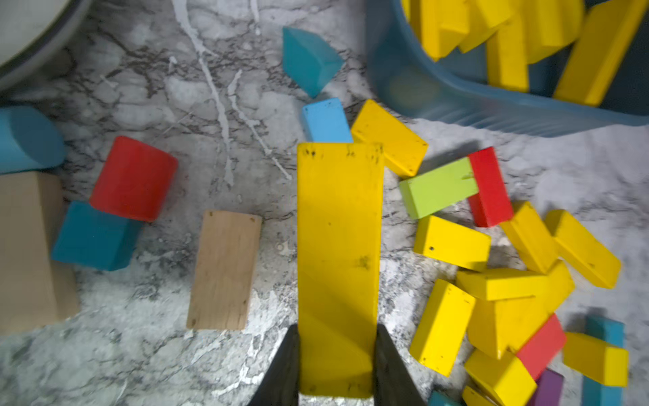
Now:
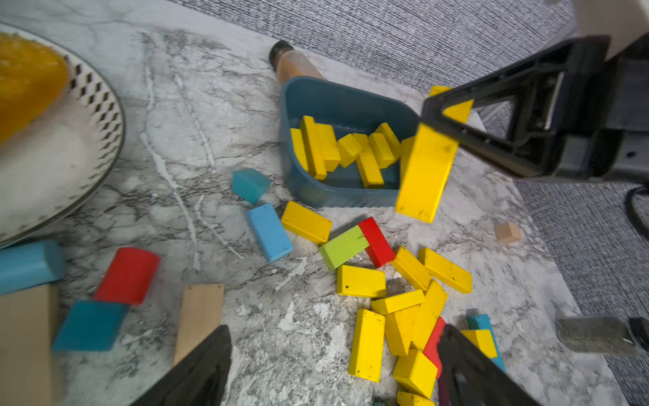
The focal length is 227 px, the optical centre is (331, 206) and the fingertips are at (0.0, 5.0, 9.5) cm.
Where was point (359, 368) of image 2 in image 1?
[426, 356]
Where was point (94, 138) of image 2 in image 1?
out of view
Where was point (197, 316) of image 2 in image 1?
[221, 255]
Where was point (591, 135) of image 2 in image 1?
out of view
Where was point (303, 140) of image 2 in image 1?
out of view
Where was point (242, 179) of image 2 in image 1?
[302, 48]
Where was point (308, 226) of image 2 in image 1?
[390, 147]
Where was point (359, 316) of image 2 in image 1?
[439, 288]
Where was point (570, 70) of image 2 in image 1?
out of view
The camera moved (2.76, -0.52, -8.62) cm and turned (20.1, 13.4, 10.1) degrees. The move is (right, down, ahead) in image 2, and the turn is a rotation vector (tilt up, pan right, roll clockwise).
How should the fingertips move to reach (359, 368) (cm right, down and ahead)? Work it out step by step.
Same point in image 1: (426, 356)
Lens distortion: small
With the camera's turn undone = (426, 356) rotated by (-20.1, -13.4, -10.1) degrees = (428, 463)
Parallax in y = 463 - 368 = 95 px
Pixels from centre = 463 - 206 = 257 px
Depth = (focal length * move down - pixels from centre * move ahead) / parallax = (227 * (-0.52) - 257 * (-8.62)) / 95 = (-118.04 - (-2215.34)) / 95 = 2097.3 / 95 = 22.1 cm
Right of the camera ~ 2.7 cm
Down from the camera ~ 14.8 cm
From the fingertips = (right, down, depth) - fingertips = (2.7, 14.8, 22.1) - (0.0, 5.0, 9.5) = (2.7, 9.8, 12.6) cm
Would closing now pinch that exact spot? no
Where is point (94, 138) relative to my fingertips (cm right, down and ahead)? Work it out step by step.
Same point in image 1: out of view, so can't triangulate
Depth by eye ~ 20.7 cm
Right of the camera ~ -21.7 cm
Down from the camera ~ -5.9 cm
From the fingertips = (right, down, depth) - fingertips = (-21.7, -5.9, 20.7) - (0.0, 5.0, 9.5) = (-21.7, -10.9, 11.2) cm
Would closing now pinch that exact spot? no
